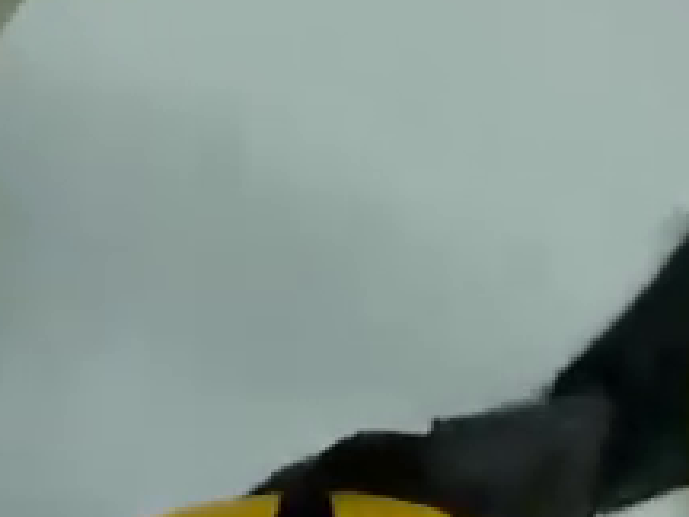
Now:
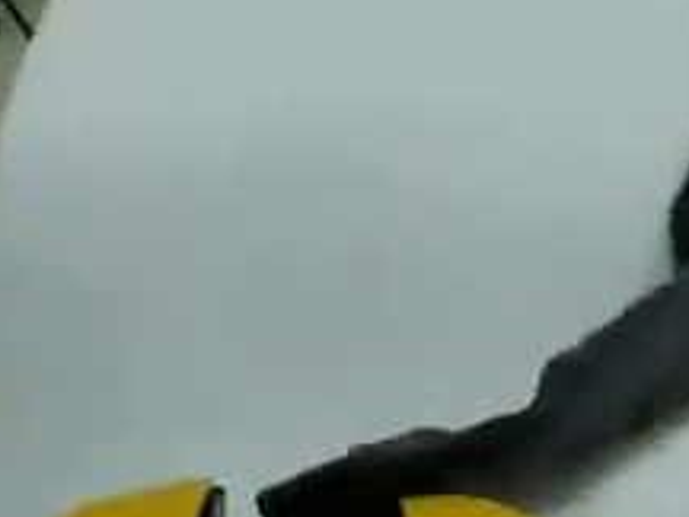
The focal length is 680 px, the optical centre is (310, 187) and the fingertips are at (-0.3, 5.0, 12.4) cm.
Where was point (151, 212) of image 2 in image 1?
[115, 167]
